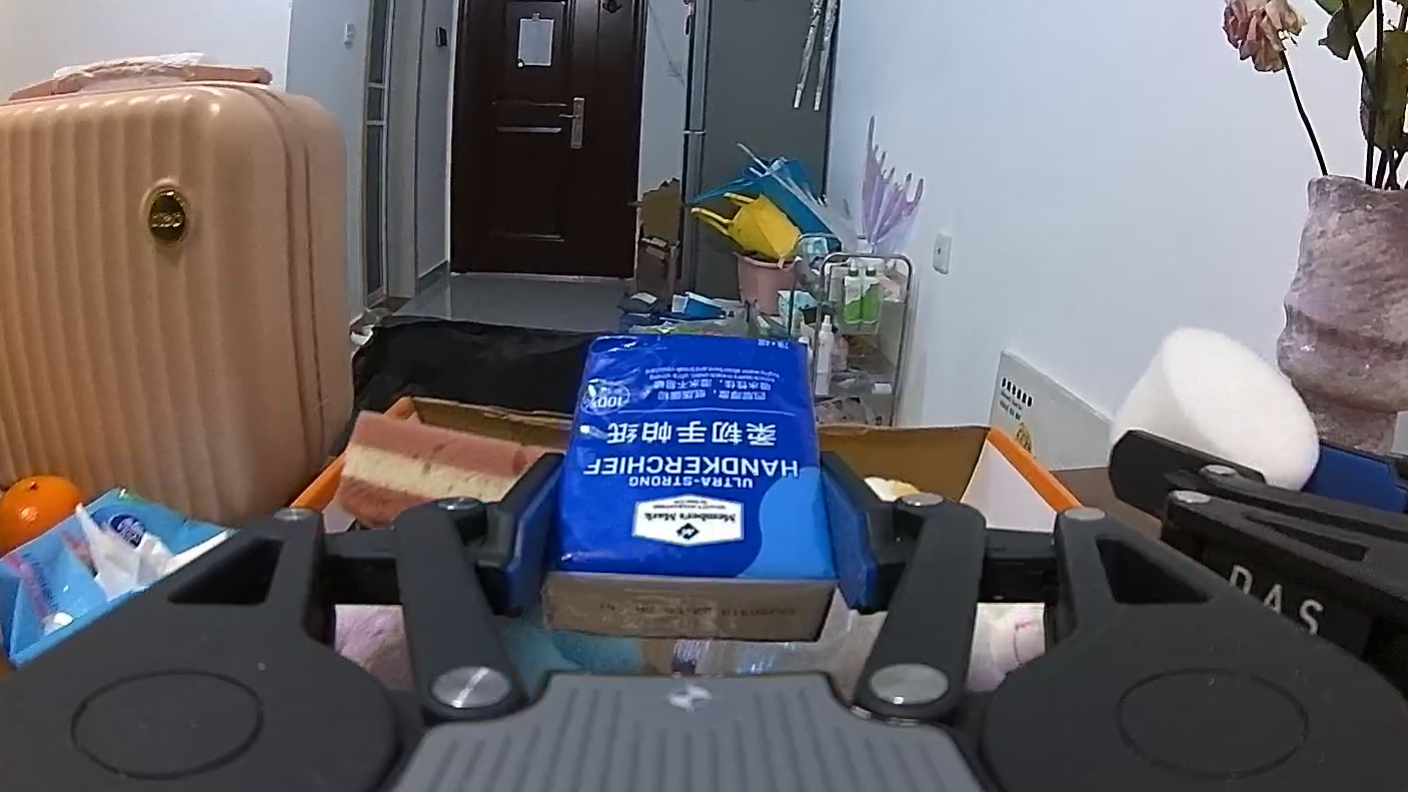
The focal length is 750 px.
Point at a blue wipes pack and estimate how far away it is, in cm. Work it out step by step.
Pixel: (693, 450)
Opposite edges: (567, 453), (817, 459)
Span in the image = sqrt((817 - 567)^2 + (459 - 453)^2) = 250 px
Actual span: about 4.8 cm
Depth = focal length * actual span / span in the image = 750 * 4.8 / 250 = 14.4 cm
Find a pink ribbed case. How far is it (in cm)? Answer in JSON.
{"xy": [98, 345], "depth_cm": 28.4}
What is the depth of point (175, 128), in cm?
27.1
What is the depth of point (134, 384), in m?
0.291
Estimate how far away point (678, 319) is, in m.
2.750
